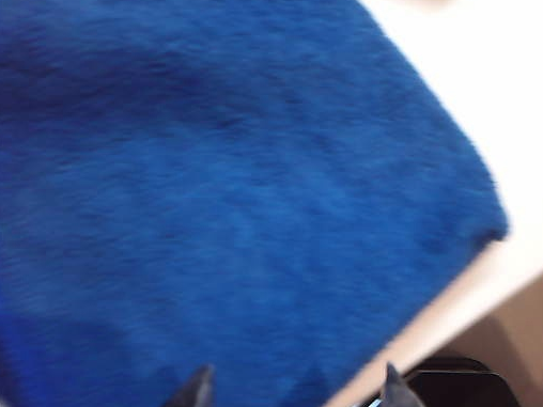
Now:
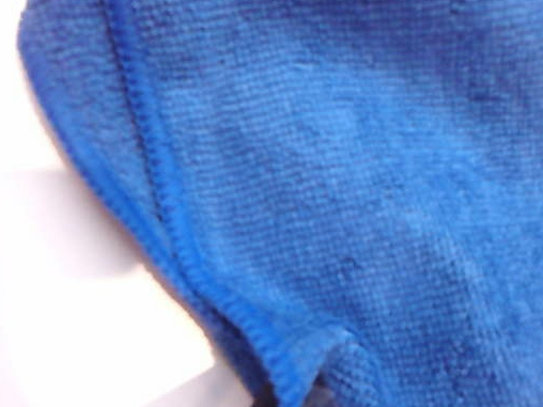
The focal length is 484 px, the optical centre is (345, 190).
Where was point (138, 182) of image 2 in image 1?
out of view
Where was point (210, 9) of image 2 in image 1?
out of view
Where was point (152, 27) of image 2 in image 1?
out of view
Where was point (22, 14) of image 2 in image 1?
out of view
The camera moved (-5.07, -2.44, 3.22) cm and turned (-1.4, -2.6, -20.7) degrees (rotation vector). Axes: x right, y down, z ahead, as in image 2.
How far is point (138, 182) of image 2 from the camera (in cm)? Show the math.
In image 1: out of view, so can't triangulate
Depth by eye ≈ 11.1 cm
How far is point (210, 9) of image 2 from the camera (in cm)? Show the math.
In image 1: out of view, so can't triangulate
Depth by eye ≈ 11.1 cm
